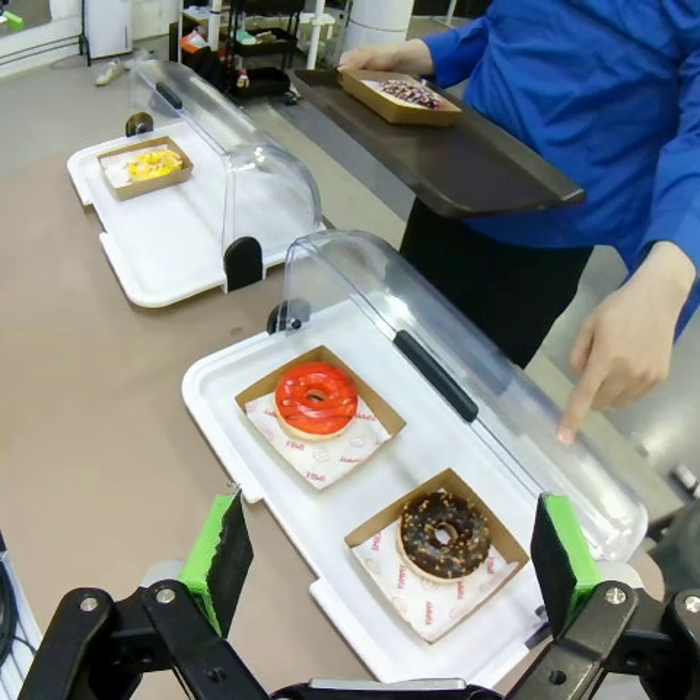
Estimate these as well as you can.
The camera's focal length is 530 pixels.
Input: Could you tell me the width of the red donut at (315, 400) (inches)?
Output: Roughly 3.5 inches.
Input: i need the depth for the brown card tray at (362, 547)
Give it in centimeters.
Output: Its depth is about 49.4 centimeters.
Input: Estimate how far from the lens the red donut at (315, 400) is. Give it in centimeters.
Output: It's roughly 56.7 centimeters from the lens.
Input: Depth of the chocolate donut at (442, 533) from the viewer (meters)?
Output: About 0.497 meters.
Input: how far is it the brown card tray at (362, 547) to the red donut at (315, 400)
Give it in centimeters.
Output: About 16.6 centimeters.
